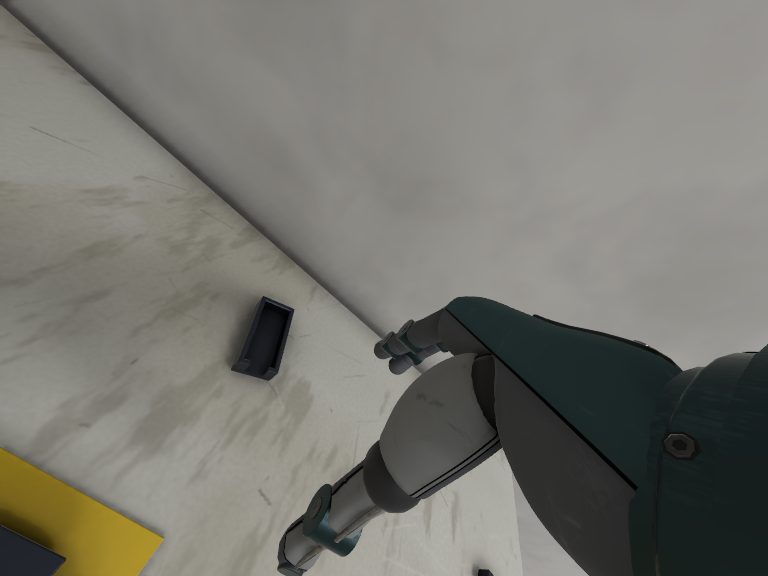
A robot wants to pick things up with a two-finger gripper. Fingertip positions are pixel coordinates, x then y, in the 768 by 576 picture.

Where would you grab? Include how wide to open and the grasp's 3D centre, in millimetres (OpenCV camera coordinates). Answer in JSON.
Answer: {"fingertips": [[233, 329], [290, 349]], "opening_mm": 58, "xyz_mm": [-121, 52, 274]}

